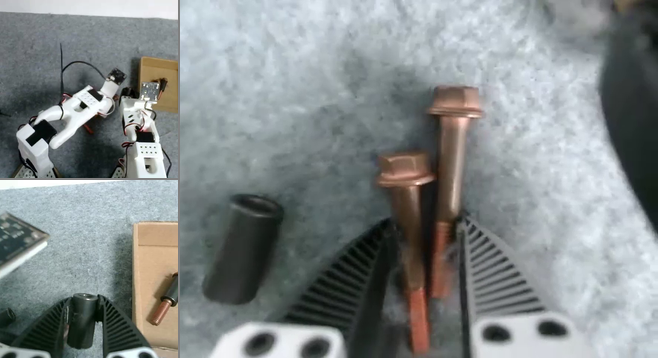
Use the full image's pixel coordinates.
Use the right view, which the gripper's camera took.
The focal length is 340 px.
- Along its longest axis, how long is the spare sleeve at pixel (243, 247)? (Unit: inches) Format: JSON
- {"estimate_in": 1.4}
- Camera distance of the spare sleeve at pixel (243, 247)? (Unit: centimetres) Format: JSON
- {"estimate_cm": 10.8}
